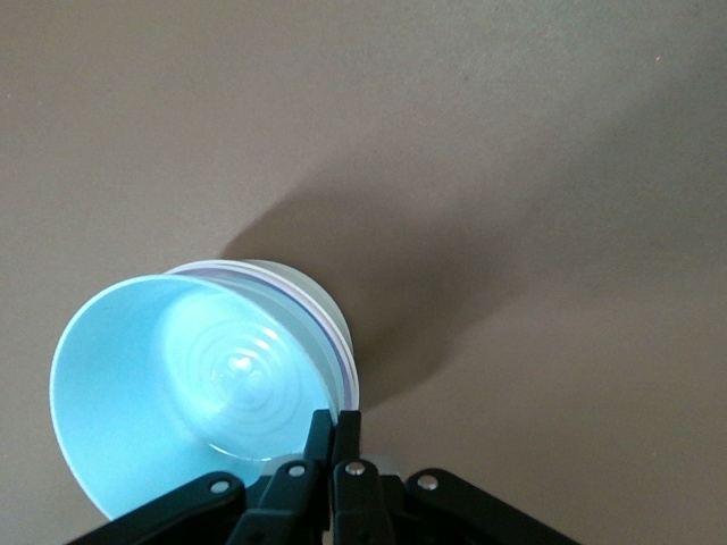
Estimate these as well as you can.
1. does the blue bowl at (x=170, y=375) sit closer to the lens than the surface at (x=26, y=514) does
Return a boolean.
true
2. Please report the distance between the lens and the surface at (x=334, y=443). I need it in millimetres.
136 mm
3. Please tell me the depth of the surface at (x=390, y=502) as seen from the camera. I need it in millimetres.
109 mm
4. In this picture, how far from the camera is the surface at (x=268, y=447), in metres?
0.214 m
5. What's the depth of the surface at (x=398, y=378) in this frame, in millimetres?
228 mm
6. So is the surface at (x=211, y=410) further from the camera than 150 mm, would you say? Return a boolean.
true
